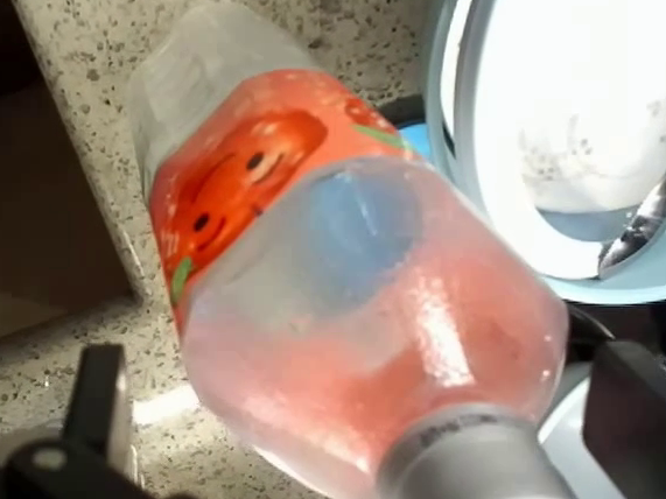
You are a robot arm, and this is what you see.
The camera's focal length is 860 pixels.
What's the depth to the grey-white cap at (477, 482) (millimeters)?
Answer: 149 mm from the camera.
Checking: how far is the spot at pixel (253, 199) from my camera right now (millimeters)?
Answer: That's 203 mm.
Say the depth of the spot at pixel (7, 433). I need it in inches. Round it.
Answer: 18 in or so.
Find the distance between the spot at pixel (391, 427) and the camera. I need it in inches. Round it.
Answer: Its depth is about 7 in.
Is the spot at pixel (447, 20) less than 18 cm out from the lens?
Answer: No.
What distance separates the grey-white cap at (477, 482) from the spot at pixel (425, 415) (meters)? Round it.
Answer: Looks like 0.02 m.
